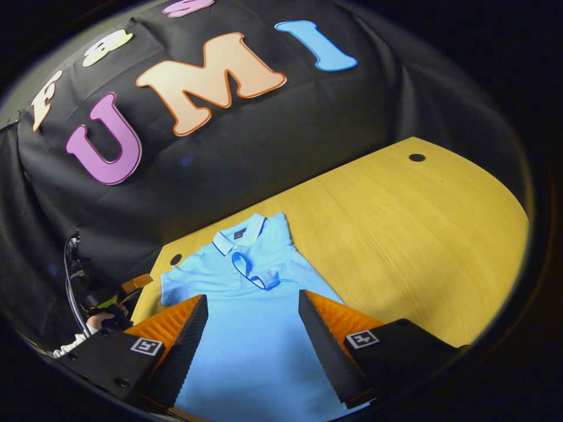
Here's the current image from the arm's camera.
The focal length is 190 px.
Would you say the wooden table located at (402, 223) or the light blue polo shirt located at (249, 346) is farther from the camera?
Answer:
the wooden table
how far away is pixel (326, 256) from the camera in this shot
Roughly is fine. Spell it out.
Answer:
thirty-four centimetres
Based on this photo, what's the distance between the wooden table located at (402, 223) and the light blue polo shirt located at (249, 346)? Roughly is fine. Spell it out.
Answer:
thirty-seven centimetres
Checking: how far is pixel (217, 201) from my camera right now? Roughly is fine. Spell it out.
Answer:
fifty-eight centimetres
What distance separates pixel (288, 283) from the camera? Roughly is fine. Spell it out.
Answer:
thirty-two centimetres
